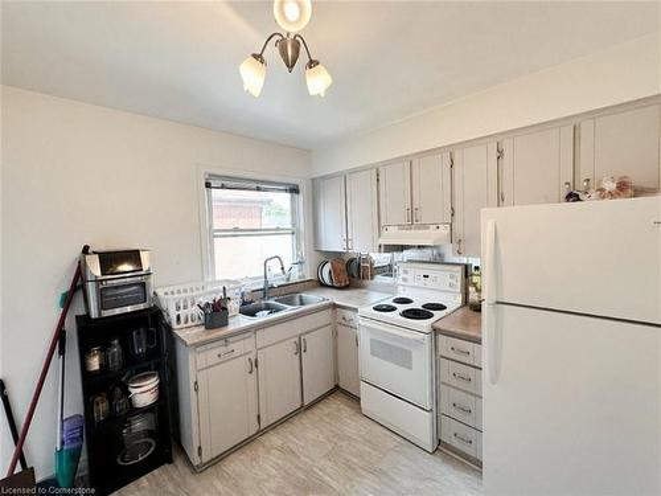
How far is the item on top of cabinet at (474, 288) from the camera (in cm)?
231.4
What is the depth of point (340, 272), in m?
3.27
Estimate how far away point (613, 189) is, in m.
1.50
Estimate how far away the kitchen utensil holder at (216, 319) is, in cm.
206.4
